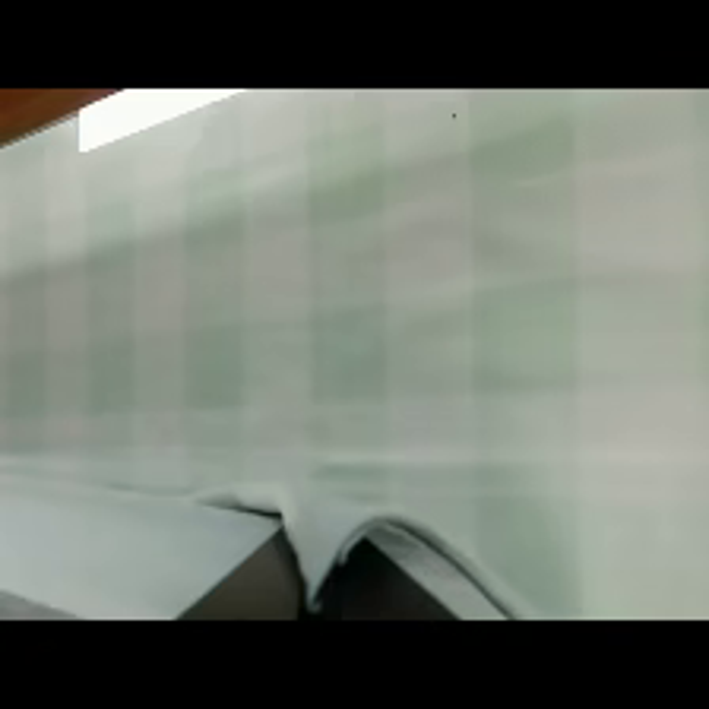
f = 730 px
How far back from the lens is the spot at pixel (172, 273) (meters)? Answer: 0.386 m
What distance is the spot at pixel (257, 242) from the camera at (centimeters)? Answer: 35.3 cm
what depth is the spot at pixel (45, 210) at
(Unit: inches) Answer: 17.6 in
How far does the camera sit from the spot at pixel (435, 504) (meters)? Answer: 0.293 m
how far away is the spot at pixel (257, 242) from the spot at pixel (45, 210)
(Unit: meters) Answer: 0.170 m
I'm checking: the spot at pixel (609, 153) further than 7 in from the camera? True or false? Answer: True
